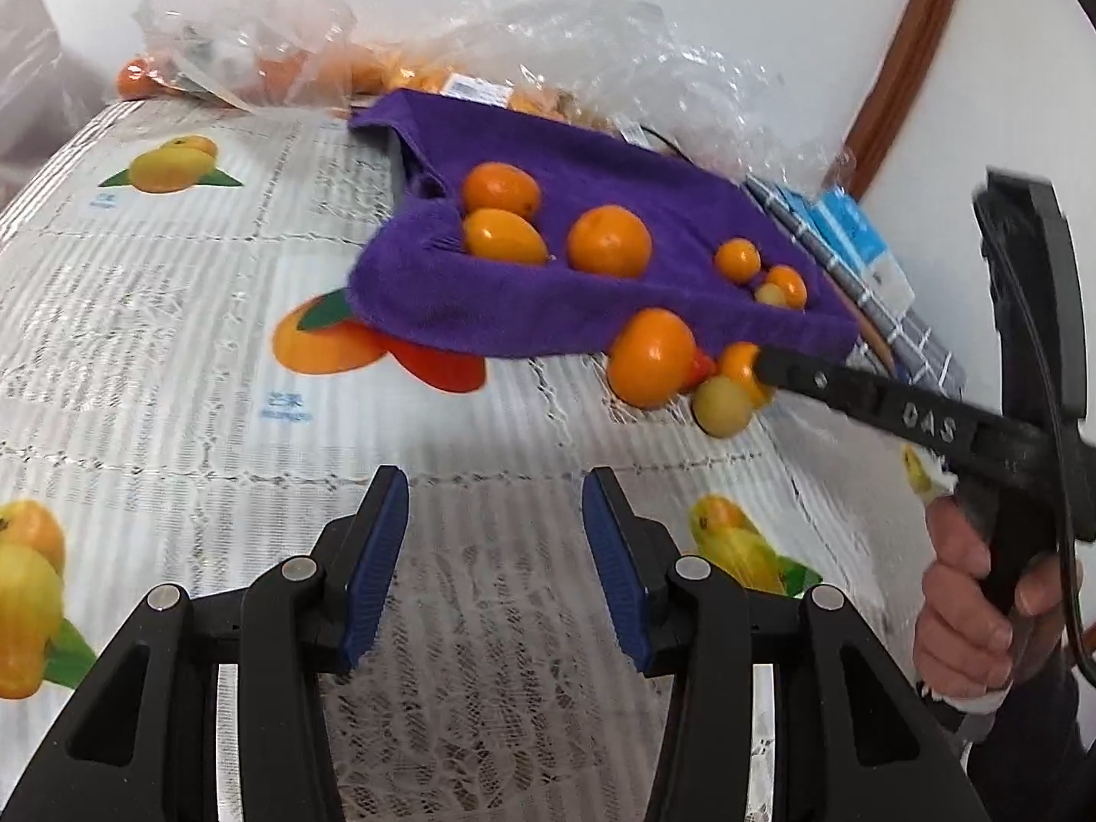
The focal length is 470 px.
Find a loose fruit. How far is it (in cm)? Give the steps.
Pixel: (653, 356)
Edge pixels: (624, 402), (683, 322)
Span in the image = sqrt((683 - 624)^2 + (402 - 322)^2) = 99 px
Real span: about 4.0 cm
Depth = focal length * real span / span in the image = 470 * 4.0 / 99 = 19.0 cm
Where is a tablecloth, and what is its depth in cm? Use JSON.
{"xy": [158, 325], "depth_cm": 14.6}
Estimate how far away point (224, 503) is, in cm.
11.5
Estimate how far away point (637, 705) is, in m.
0.10
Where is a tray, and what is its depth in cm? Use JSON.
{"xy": [554, 289], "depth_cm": 17.4}
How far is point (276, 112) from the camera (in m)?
0.29
